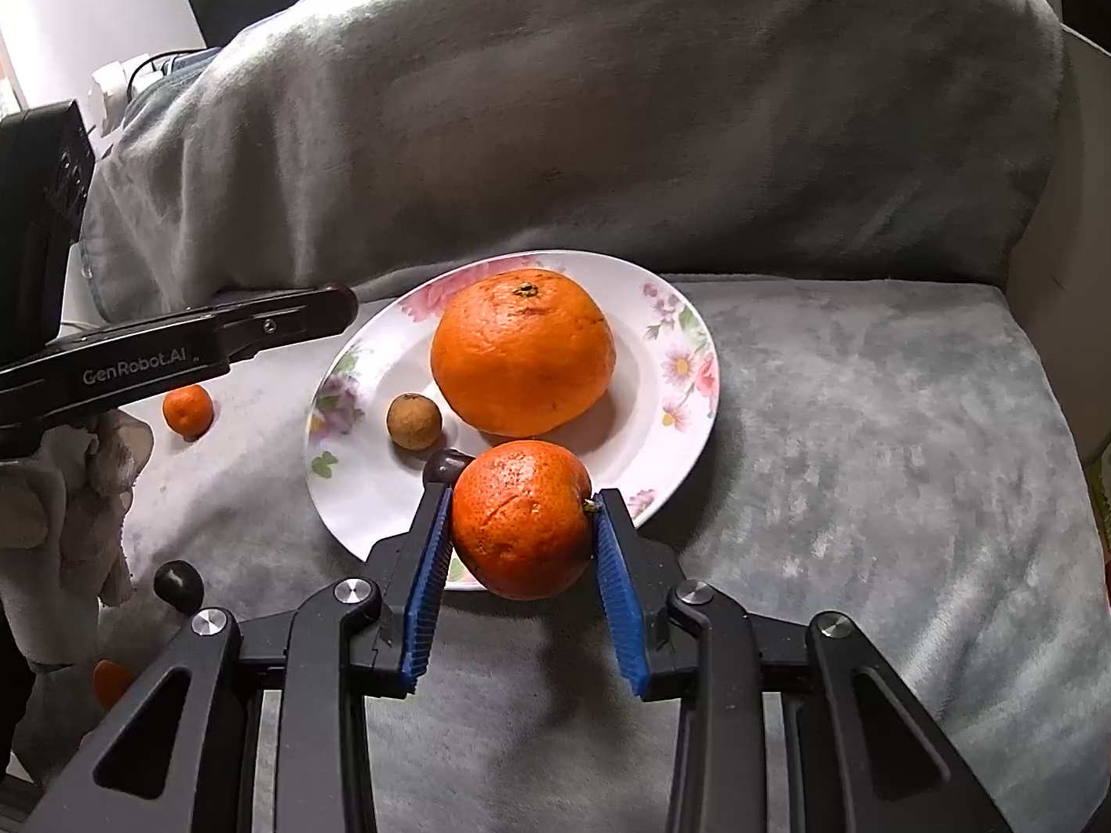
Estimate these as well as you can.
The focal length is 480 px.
Operator: To grab the small mandarin located at (187, 410) from the side while staying clear of the small brown round fruit located at (413, 420), approach from its right or left side, camera's view?
Robot: left
Operator: Looking from the camera, where would a wedge on the small mandarin located at (187, 410) stop it from drifting sideways into the dark fruit located at (446, 465), right or left?
Robot: right
